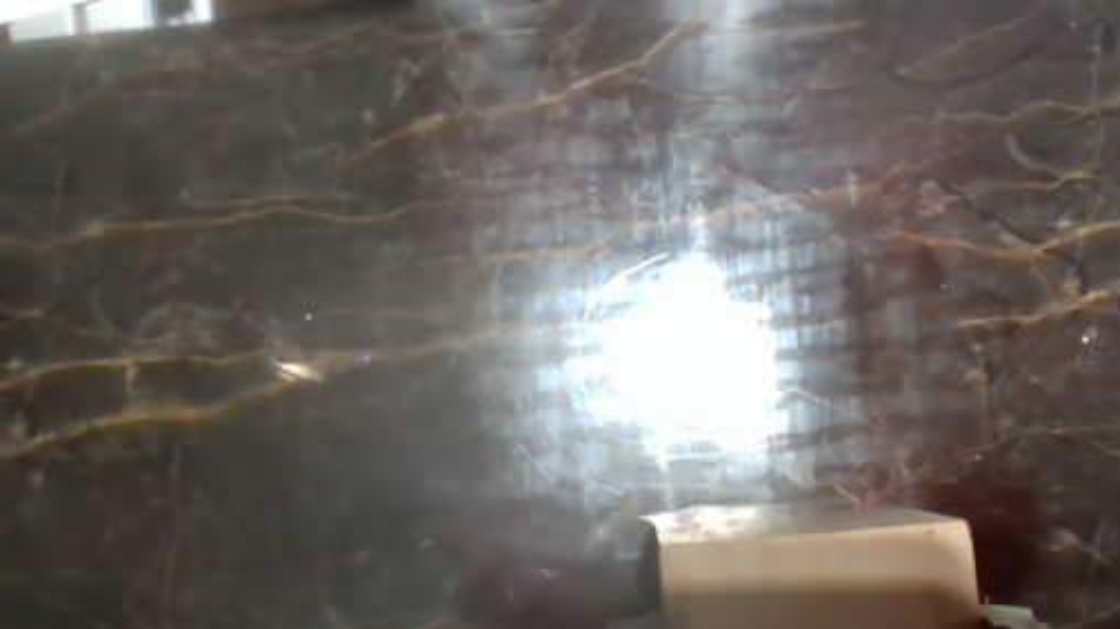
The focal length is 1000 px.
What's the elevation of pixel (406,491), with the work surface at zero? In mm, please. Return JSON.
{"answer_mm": 0}
